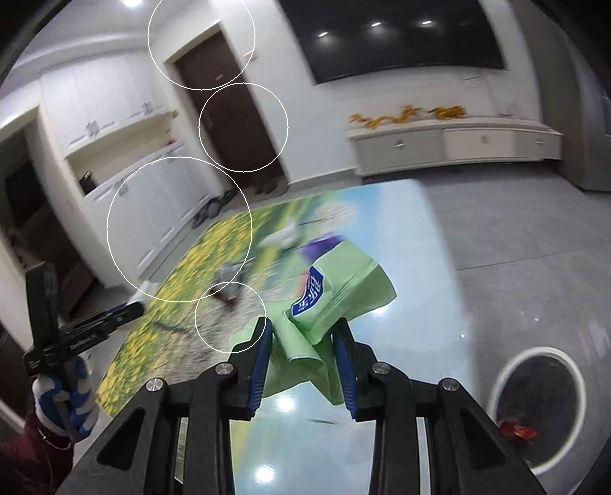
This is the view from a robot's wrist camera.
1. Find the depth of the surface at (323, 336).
11.1 centimeters
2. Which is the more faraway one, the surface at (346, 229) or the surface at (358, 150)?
the surface at (358, 150)
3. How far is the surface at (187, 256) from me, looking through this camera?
57.5 centimeters
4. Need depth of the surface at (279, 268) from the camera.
38.1 centimeters
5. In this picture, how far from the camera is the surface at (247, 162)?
251.4 centimeters
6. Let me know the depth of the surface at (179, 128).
209.9 centimeters
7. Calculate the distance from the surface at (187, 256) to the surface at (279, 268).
33.4 centimeters
